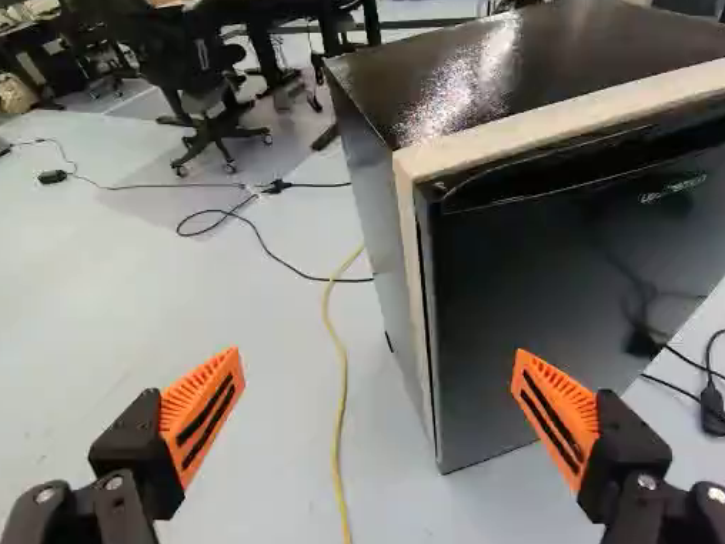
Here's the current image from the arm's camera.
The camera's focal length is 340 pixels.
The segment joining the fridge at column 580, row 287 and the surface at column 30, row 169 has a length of 373 cm.
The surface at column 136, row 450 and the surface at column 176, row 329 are 131 cm apart.
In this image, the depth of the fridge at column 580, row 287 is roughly 37 cm.
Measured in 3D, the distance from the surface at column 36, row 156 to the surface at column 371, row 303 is 335 cm.
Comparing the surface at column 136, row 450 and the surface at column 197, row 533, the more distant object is the surface at column 197, row 533.
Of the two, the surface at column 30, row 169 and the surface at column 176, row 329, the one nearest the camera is the surface at column 176, row 329.
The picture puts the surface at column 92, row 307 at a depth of 143 cm.
